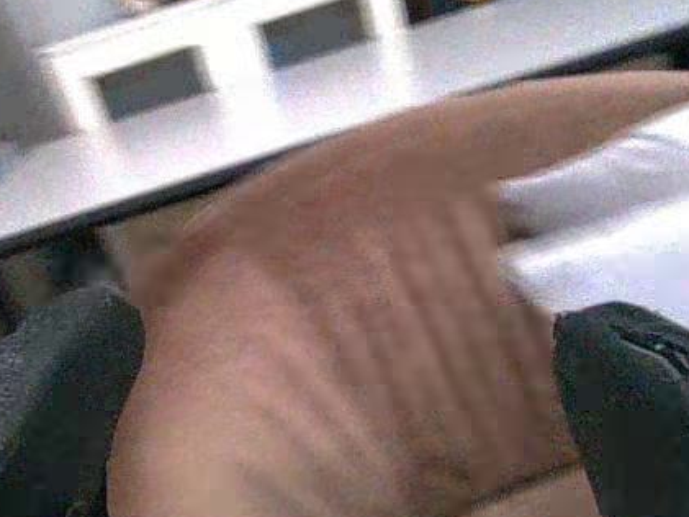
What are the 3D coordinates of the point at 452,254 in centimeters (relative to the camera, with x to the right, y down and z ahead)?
(10.3, -0.3, 65.7)

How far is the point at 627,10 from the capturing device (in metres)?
0.991

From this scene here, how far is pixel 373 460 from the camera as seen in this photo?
2.030 feet

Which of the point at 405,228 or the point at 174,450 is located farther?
the point at 405,228

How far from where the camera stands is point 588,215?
22.45 inches

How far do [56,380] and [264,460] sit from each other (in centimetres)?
48.1

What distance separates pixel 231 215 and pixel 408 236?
173 millimetres

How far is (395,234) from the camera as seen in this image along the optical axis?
652 millimetres

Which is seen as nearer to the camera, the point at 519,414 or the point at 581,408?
the point at 581,408

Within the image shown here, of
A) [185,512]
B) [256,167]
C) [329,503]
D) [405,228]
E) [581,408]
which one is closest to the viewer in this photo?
[581,408]

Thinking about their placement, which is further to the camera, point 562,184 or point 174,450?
point 562,184

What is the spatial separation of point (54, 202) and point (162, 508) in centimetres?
52.8

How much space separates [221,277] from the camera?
594 mm

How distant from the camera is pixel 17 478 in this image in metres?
0.061

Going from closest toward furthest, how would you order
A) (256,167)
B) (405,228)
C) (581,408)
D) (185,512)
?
(581,408) → (185,512) → (405,228) → (256,167)

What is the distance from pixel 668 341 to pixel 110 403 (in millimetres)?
70

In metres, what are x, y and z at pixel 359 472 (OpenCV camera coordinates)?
(0.013, 0.195, 0.604)

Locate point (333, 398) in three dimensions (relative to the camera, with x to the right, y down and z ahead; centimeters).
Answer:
(-1.1, 12.7, 60.2)

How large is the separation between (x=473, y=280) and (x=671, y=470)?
589 millimetres

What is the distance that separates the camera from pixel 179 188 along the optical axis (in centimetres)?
76.9

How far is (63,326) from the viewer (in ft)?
0.257

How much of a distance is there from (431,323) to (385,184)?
0.143 metres

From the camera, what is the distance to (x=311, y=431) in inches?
22.66
